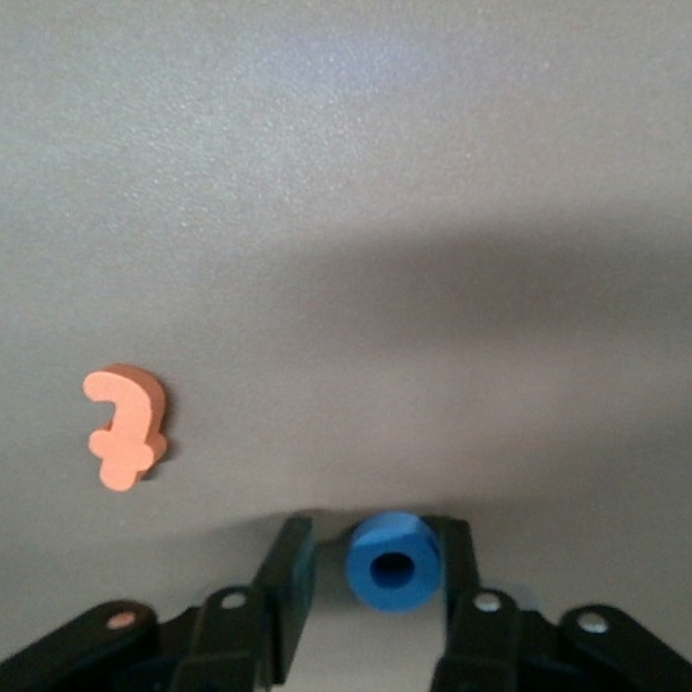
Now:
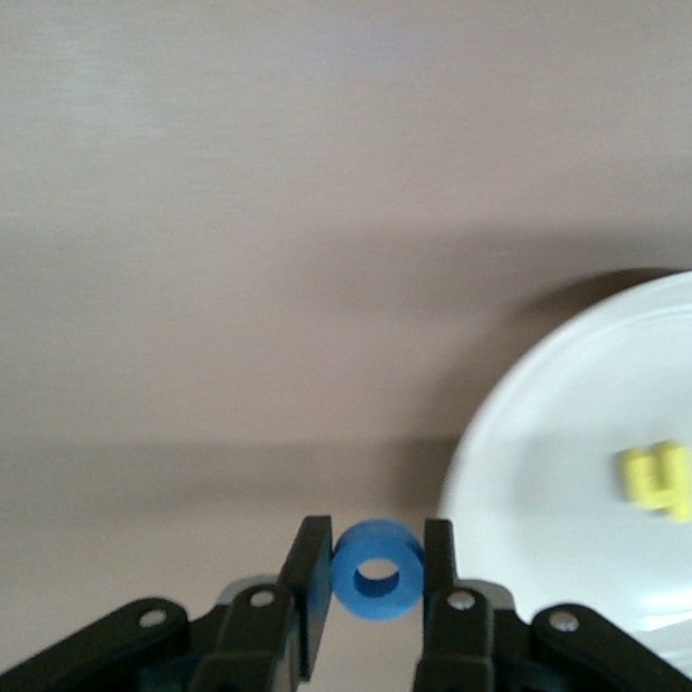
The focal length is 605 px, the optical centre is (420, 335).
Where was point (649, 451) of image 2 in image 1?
out of view
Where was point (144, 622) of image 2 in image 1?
on the gripper
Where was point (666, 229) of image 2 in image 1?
out of view
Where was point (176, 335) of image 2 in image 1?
out of view
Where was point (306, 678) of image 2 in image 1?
on the gripper
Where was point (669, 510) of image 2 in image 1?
out of view
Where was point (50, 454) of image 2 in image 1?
[657, 322]
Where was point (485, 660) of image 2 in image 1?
on the gripper
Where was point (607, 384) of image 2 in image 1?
out of view
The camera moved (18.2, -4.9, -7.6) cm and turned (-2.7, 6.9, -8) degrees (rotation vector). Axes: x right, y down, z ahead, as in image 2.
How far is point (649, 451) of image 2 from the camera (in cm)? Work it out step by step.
Same point in image 1: out of view, so can't triangulate
Estimated depth ≈ 23.8 cm
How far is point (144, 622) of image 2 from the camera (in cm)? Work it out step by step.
Same point in image 1: it moves with the camera, so can't triangulate
Estimated depth ≈ 10.8 cm
